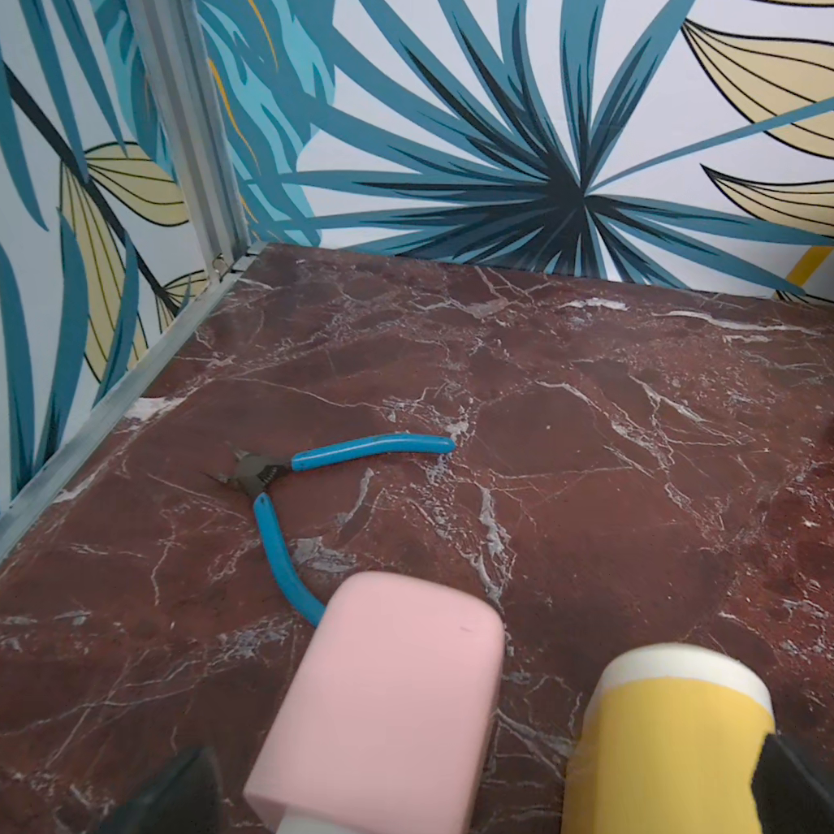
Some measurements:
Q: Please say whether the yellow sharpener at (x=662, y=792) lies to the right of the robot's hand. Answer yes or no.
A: yes
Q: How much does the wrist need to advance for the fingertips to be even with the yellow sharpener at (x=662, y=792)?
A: approx. 1.8 cm
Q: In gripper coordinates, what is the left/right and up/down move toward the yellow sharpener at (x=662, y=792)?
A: 4.0 cm right and 3.6 cm down
